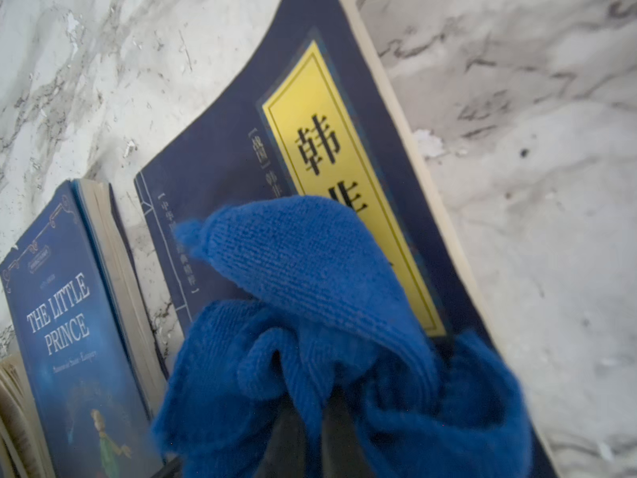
what is distance between the navy book @ x=236, y=137 and the Little Prince @ x=66, y=331
Options: 22.7 inches | 3.6 inches | 12.3 inches | 6.7 inches
=> 6.7 inches
what is distance between the spot at pixel x=613, y=432 and the spot at pixel x=279, y=57
Options: 6.0 inches | 8.4 inches
=> 6.0 inches
what is distance between the spot at pixel x=579, y=275 and the spot at pixel x=51, y=140
Options: 17.8 inches | 11.4 inches
=> 11.4 inches
what is distance between the spot at pixel x=253, y=151 and the spot at pixel x=577, y=332
Options: 3.1 inches | 4.7 inches
=> 4.7 inches
Could you check which is nearer to the camera, the Little Prince @ x=66, y=331 or the spot at pixel x=279, y=57?
Options: the spot at pixel x=279, y=57 | the Little Prince @ x=66, y=331
=> the spot at pixel x=279, y=57
From this vantage point, how far off is the spot at pixel x=253, y=151?
Options: 7.9 inches | 4.2 inches
=> 4.2 inches
